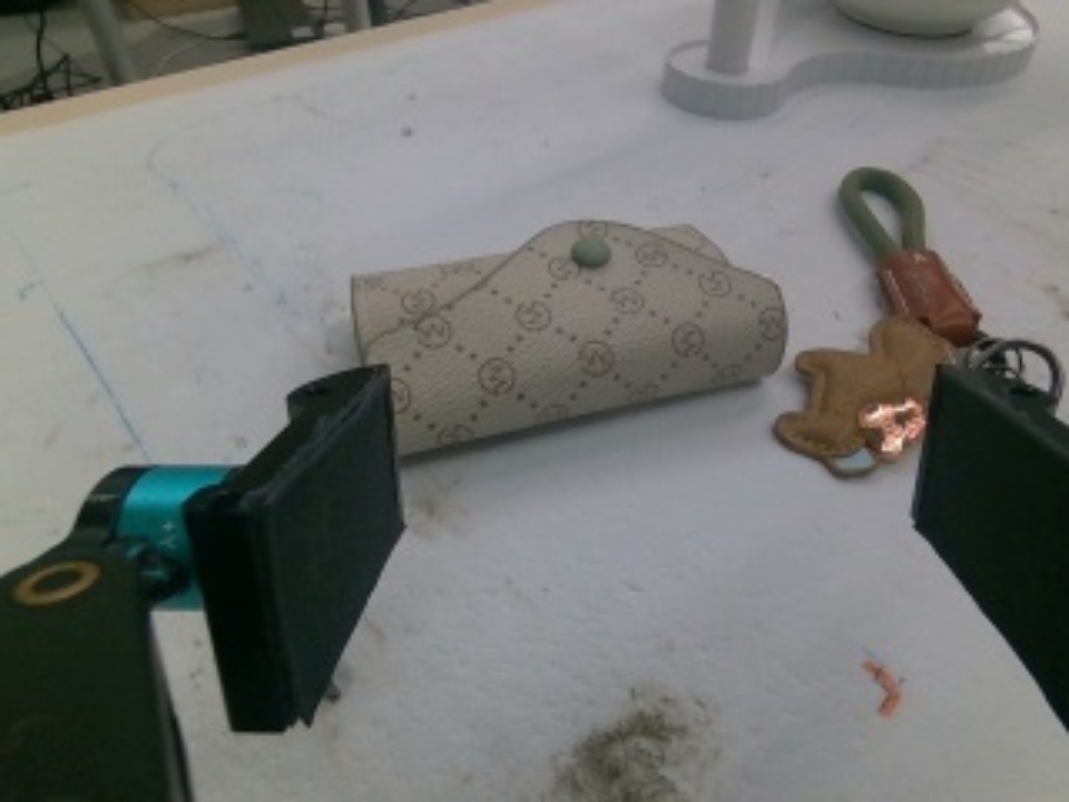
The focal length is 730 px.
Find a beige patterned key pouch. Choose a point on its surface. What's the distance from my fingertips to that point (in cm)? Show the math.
Where the fingertips would meet: at (656, 449), depth ≈ 11.4 cm
Beige patterned key pouch: at (596, 322), depth ≈ 18.0 cm
Forward = object depth - fingertip depth = 18.0 - 11.4 = 6.6 cm
Right of the fingertips ≈ -0.9 cm
Down from the fingertips ≈ -2.7 cm
Distance = √(forward² + right² + down²) = √(6.6² + (-0.9)² + (-2.7)²) = 7.2 cm
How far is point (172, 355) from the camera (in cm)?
20.6
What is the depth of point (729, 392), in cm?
20.5
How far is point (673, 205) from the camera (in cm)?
27.5
